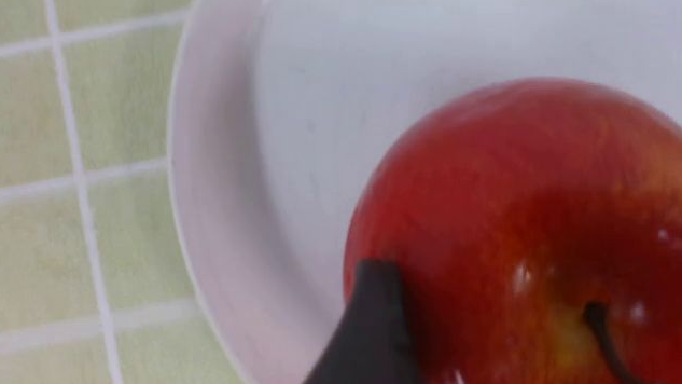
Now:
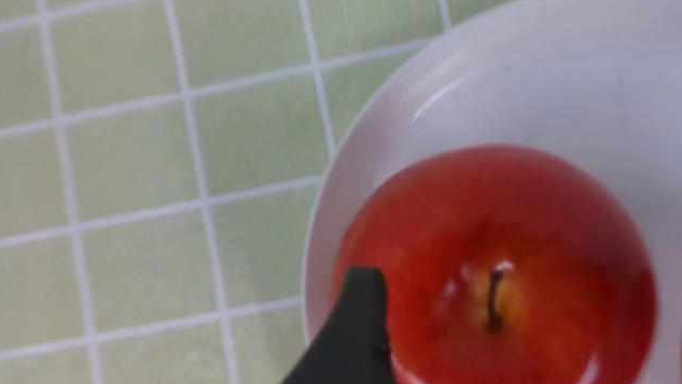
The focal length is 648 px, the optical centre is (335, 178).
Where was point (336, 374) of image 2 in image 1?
on the gripper
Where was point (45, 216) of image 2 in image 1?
out of view
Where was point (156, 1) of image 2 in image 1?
out of view
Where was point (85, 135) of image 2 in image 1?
out of view
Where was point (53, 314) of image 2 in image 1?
out of view
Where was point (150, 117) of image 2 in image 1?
out of view
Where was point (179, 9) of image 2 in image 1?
out of view
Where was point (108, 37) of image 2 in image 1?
out of view
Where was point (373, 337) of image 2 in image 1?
on the gripper
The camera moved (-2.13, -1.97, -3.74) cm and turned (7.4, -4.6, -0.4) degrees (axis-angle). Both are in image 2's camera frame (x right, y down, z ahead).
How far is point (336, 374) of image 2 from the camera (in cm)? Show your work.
Same point in image 1: it moves with the camera, so can't triangulate
Estimated depth ~ 6.7 cm
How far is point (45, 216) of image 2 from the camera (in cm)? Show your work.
Same point in image 1: out of view, so can't triangulate
Estimated depth ~ 29.1 cm
